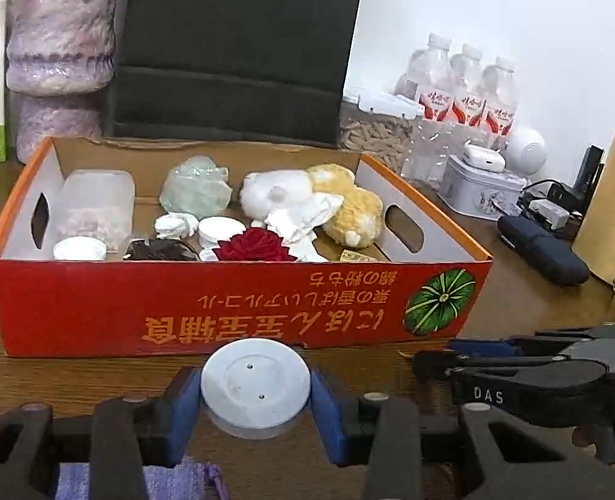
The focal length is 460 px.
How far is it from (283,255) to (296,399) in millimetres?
220

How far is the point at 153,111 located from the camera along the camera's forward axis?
18.59 inches

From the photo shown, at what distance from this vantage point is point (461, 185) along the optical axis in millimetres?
593

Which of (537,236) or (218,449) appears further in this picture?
(537,236)

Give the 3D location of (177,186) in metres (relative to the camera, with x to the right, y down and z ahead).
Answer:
(-0.112, -0.056, 0.389)

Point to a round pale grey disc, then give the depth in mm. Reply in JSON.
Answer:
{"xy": [256, 386], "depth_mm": 132}

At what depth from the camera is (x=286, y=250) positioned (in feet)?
1.15

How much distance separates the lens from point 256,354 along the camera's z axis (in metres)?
0.14

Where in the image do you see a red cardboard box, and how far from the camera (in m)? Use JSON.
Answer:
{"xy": [200, 308], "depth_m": 0.246}

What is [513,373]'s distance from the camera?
0.21m

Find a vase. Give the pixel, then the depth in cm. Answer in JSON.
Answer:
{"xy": [57, 54], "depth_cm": 40.1}

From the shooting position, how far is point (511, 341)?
0.893 ft

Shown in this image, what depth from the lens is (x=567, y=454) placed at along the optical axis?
0.237 ft

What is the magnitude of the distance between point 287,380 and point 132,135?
0.43 metres

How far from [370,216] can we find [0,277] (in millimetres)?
306

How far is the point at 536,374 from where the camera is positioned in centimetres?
19.5

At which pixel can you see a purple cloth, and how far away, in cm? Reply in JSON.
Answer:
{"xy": [181, 484], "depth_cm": 17.8}

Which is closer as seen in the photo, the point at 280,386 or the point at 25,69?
the point at 280,386

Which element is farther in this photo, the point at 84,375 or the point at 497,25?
the point at 497,25

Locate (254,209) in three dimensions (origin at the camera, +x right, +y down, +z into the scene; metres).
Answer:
(-0.048, -0.037, 0.417)

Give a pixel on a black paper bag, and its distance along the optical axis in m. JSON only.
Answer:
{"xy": [237, 30], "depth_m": 0.450}

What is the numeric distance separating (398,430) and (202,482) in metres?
0.14
